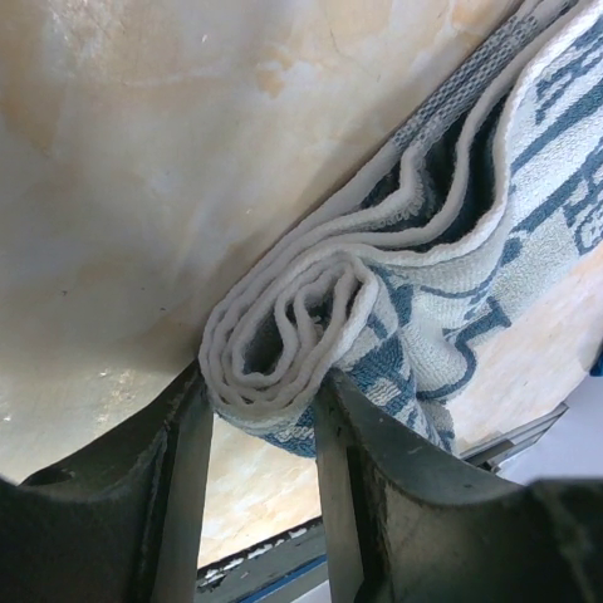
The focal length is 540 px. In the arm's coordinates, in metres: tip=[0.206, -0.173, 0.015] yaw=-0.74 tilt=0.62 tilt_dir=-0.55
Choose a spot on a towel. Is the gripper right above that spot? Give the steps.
Towel: at (570, 116)
Where the gripper would land: (260, 372)
Gap right in the picture ≈ 0.096 m
Gap up in the picture ≈ 0.052 m
Picture right, in the arm's axes = (cos(yaw), sin(yaw)) = (cos(-0.74), sin(-0.74)) = (0.738, -0.674)
Picture up, in the arm's axes = (-sin(yaw), cos(yaw)) = (0.674, 0.738)
Move = gap right × picture right + gap up × picture up = 0.096 × (0.738, -0.674) + 0.052 × (0.674, 0.738) = (0.106, -0.026) m
Goal = tip + move = (0.206, -0.173) + (0.106, -0.026) = (0.312, -0.199) m
Length of the move = √(0.106² + (-0.026)²) = 0.109 m
Lined up (within 0.02 m)? 0.109 ≥ 0.02, so no
